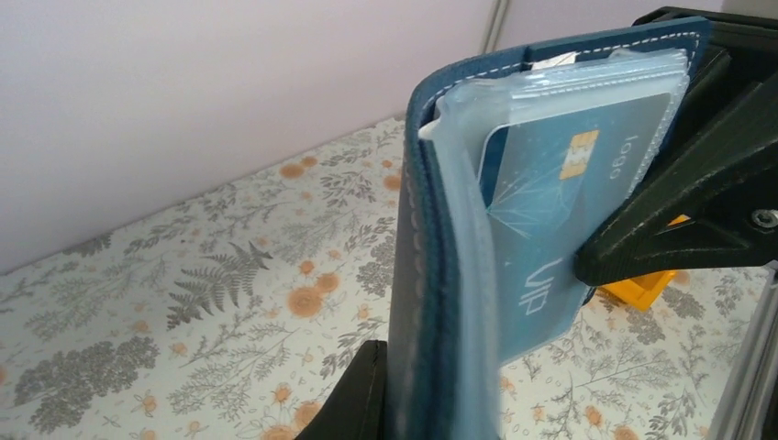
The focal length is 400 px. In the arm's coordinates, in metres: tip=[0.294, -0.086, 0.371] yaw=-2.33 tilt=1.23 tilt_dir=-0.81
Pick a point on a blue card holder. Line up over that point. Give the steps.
Blue card holder: pixel (427, 312)
Going straight down, the gripper lands at: (398, 362)
Error right in the picture ≈ 0.000 m
Error up in the picture ≈ -0.009 m (measured in the arm's xy plane; from this camera angle, the point appears above the landing spot)
Picture right, in the arm's axes = (cos(yaw), sin(yaw)) = (cos(-2.33), sin(-2.33)) = (-0.688, -0.725)
Picture up, in the arm's axes = (-sin(yaw), cos(yaw)) = (0.725, -0.688)
Move = error right · picture right + error up · picture up = 0.000 · (-0.688, -0.725) + (-0.009) · (0.725, -0.688) = (-0.007, 0.006) m
New position = tip + move = (0.294, -0.086) + (-0.007, 0.006) = (0.287, -0.080) m
Length of the move = √((-0.007)² + 0.006²) = 0.009 m
Lined up to begin with (within 0.02 m)? 0.009 < 0.02, so yes
